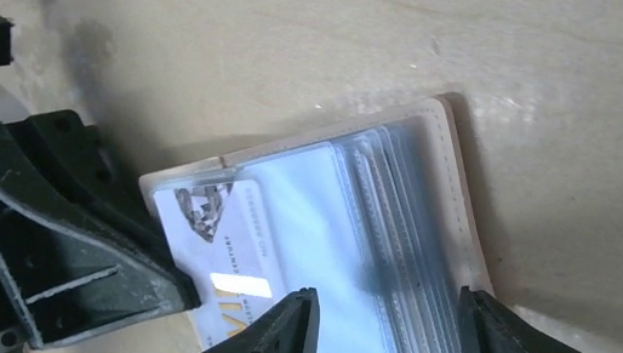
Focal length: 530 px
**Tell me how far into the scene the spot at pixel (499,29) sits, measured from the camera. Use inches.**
5.2 inches.

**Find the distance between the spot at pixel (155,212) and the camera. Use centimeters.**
23.8 centimeters.

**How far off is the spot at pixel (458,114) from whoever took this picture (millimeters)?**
146 millimeters.

